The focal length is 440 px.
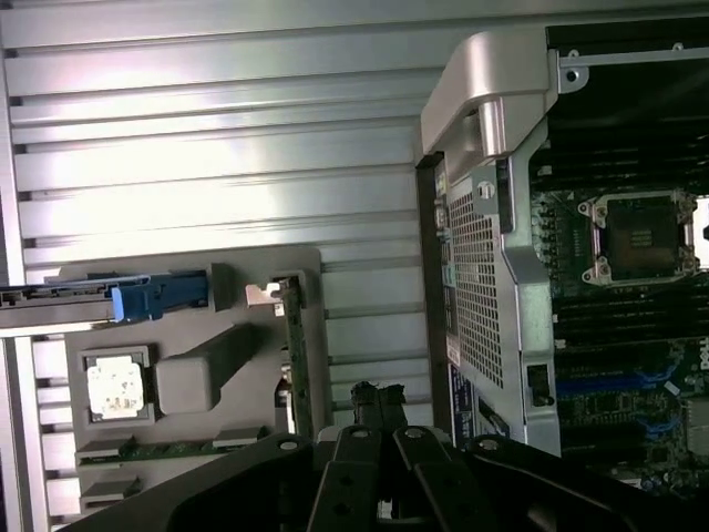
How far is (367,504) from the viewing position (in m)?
0.075

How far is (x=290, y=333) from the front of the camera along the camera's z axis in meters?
0.292

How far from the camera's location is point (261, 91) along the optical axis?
1.199 feet

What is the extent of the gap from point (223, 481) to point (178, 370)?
0.155 m

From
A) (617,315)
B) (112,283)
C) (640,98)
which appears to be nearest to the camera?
(112,283)

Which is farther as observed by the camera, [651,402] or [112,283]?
[651,402]

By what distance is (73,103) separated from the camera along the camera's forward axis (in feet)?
1.202

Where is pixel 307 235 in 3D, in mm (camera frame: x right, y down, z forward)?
(-39, -30, 370)

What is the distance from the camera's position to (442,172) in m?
0.329

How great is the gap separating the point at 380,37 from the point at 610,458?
401 millimetres

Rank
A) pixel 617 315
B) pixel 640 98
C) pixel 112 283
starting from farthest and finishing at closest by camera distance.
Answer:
1. pixel 617 315
2. pixel 640 98
3. pixel 112 283

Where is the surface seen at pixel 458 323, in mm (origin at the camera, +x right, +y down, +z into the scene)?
(76, 38, 319)

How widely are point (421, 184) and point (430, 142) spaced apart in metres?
0.062

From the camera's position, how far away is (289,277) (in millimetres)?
329

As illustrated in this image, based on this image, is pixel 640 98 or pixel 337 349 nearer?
pixel 640 98

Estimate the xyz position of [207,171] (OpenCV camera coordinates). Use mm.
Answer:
(-123, -85, 368)

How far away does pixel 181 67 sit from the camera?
1.196ft

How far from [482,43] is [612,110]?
0.167 metres

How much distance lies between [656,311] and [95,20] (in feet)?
1.731

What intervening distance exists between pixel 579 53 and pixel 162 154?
314mm

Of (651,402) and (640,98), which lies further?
(651,402)

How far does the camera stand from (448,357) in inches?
14.07

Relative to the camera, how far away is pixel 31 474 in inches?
14.67
